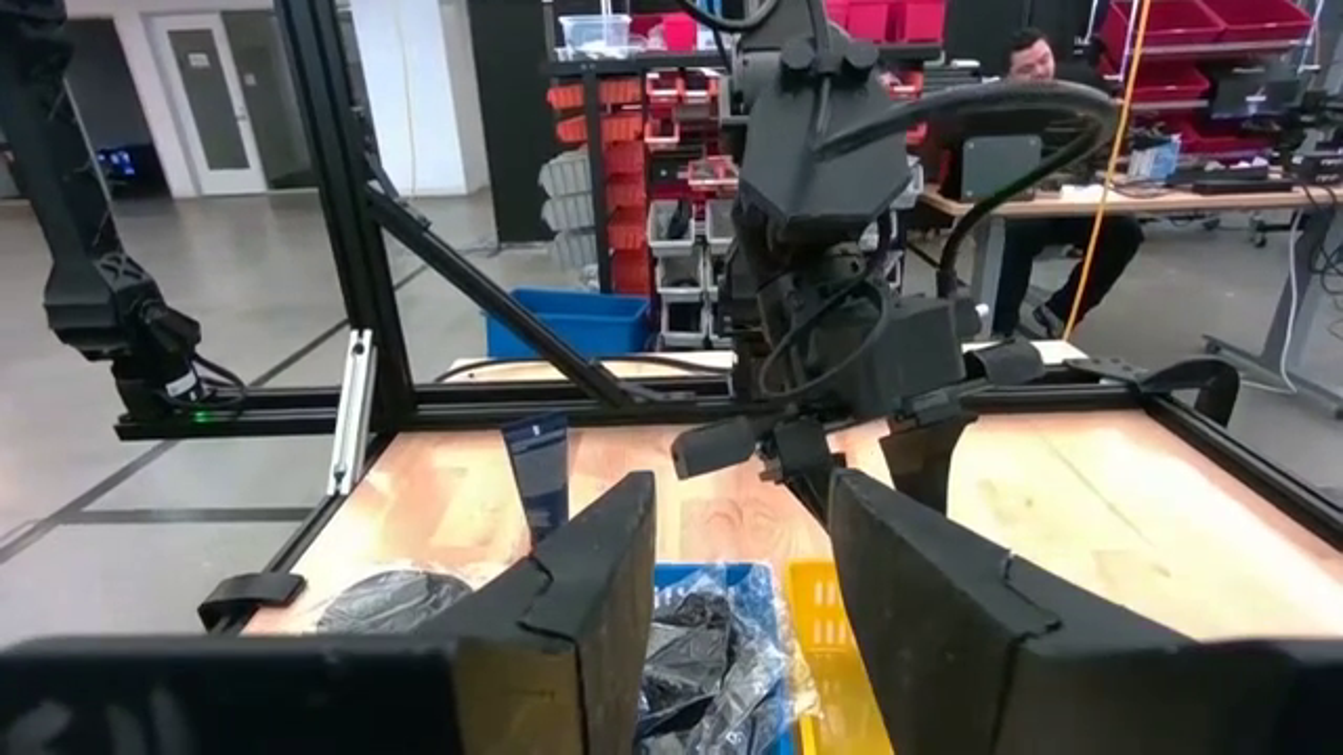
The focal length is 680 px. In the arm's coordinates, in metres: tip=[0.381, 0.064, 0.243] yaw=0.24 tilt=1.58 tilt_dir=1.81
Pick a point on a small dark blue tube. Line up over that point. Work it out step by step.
Small dark blue tube: at (534, 437)
Spot straight below the gripper: below the picture
Error right in the picture: about -0.113 m
Error up in the picture: about 0.316 m
Picture right, in the arm's axes = (cos(yaw), sin(yaw)) = (cos(0.24), sin(0.24)) = (0.971, 0.238)
Picture up, in the arm's axes = (-sin(yaw), cos(yaw)) = (-0.238, 0.971)
Move = error right * picture right + error up * picture up = -0.113 * (0.971, 0.238) + 0.316 * (-0.238, 0.971) = (-0.185, 0.280) m
New position = tip + move = (0.381, 0.064) + (-0.185, 0.280) = (0.196, 0.344) m
Distance to move = sqrt((-0.185)^2 + 0.280^2) = 0.336 m
Already lined up (within 0.02 m)? 0.336 >= 0.02, so no
